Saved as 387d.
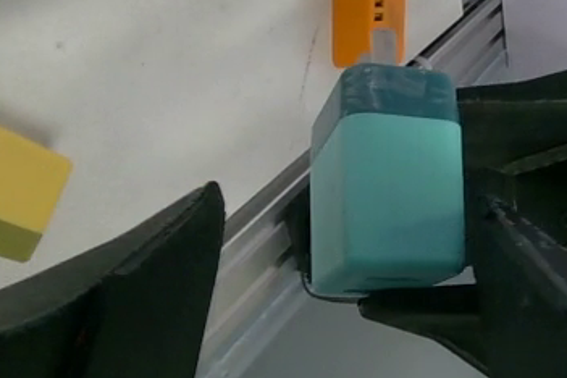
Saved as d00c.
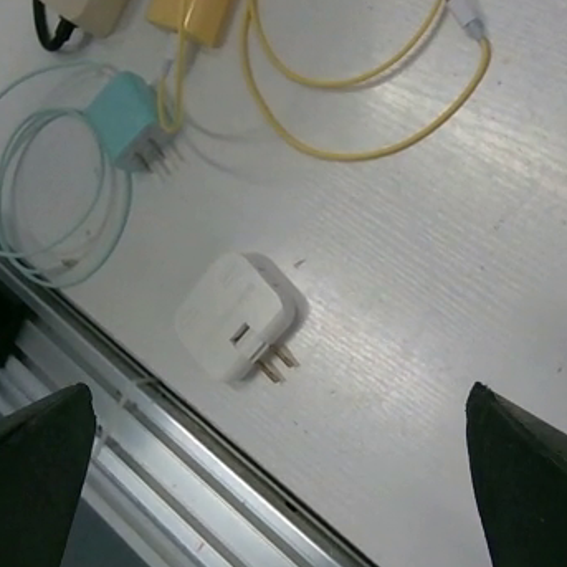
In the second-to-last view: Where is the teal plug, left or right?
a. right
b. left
a

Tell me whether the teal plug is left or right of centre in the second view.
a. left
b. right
a

